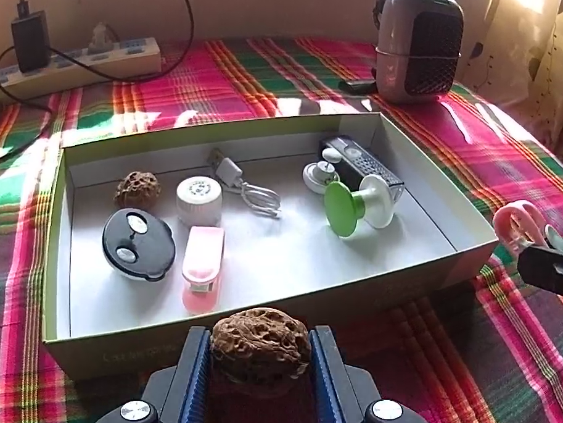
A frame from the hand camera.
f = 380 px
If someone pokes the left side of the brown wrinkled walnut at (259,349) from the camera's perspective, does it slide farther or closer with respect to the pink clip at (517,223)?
closer
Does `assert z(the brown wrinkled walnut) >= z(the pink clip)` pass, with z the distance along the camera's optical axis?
no
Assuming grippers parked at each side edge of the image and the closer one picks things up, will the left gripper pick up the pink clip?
no
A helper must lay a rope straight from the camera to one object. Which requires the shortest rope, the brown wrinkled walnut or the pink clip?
the brown wrinkled walnut
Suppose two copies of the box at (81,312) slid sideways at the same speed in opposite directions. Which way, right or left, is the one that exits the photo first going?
left
